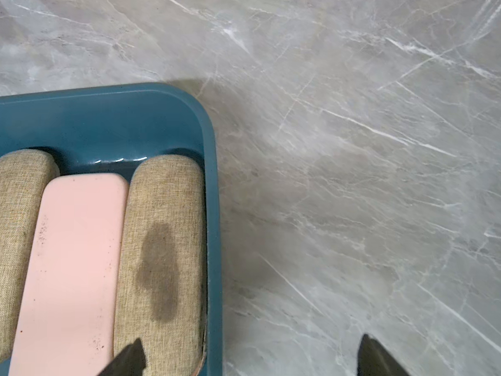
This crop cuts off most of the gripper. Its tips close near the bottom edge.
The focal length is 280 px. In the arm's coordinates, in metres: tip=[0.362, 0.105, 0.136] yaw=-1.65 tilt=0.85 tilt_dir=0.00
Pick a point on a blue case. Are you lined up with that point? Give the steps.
Blue case: at (101, 128)
Where the gripper would land if it went straight down: (259, 338)
Error right in the picture ≈ -0.128 m
Error up in the picture ≈ 0.150 m
Picture right, in the arm's axes = (cos(yaw), sin(yaw)) = (cos(-1.65), sin(-1.65)) = (-0.079, -0.997)
Picture up, in the arm's axes = (-sin(yaw), cos(yaw)) = (0.997, -0.079)
Move = error right * picture right + error up * picture up = -0.128 * (-0.079, -0.997) + 0.150 * (0.997, -0.079) = (0.160, 0.116) m
Goal = tip + move = (0.362, 0.105) + (0.160, 0.116) = (0.522, 0.221) m
Distance to move = sqrt(0.160^2 + 0.116^2) = 0.198 m
Lined up (within 0.02 m)? 0.198 >= 0.02, so no
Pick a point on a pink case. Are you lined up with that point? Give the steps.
Pink case: at (62, 350)
Where the gripper would land if it went straight down: (259, 338)
Error right in the picture ≈ -0.130 m
Error up in the picture ≈ -0.006 m
Picture right, in the arm's axes = (cos(yaw), sin(yaw)) = (cos(-1.65), sin(-1.65)) = (-0.079, -0.997)
Picture up, in the arm's axes = (-sin(yaw), cos(yaw)) = (0.997, -0.079)
Move = error right * picture right + error up * picture up = -0.130 * (-0.079, -0.997) + (-0.006) * (0.997, -0.079) = (0.004, 0.130) m
Goal = tip + move = (0.362, 0.105) + (0.004, 0.130) = (0.366, 0.235) m
Distance to move = sqrt(0.004^2 + 0.130^2) = 0.130 m
Lined up (within 0.02 m)? 0.130 >= 0.02, so no
